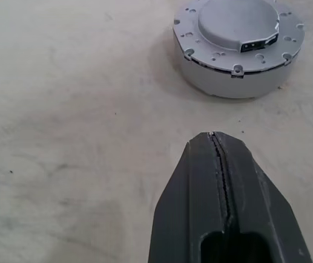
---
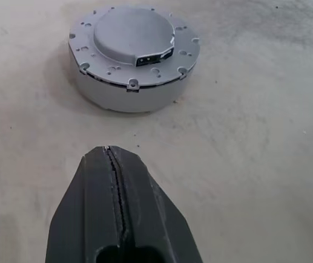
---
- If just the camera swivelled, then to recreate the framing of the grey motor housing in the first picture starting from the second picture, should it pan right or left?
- Left.
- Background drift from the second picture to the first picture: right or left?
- Right.
